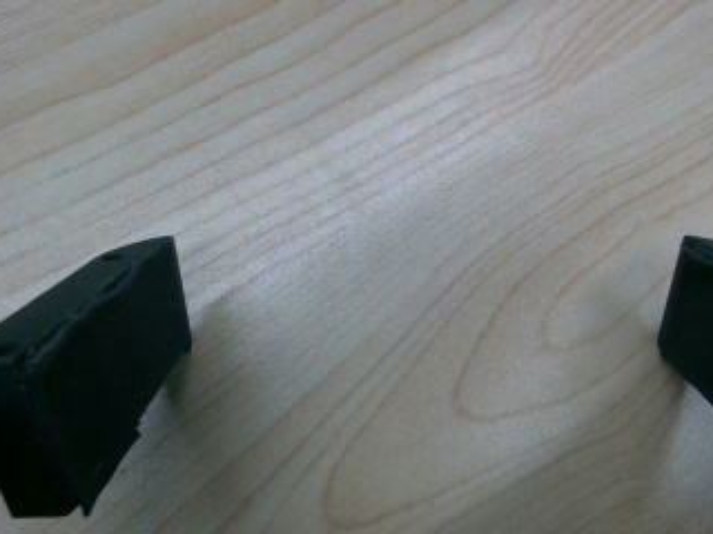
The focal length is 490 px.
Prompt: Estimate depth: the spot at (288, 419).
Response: Somewhere near 10.7 cm.

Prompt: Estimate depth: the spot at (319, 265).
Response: Somewhere near 11.9 cm.

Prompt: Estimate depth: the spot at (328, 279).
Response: Somewhere near 11.8 cm.

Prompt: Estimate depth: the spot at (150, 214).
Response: Somewhere near 12.7 cm.

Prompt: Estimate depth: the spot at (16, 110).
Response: Somewhere near 14.0 cm.

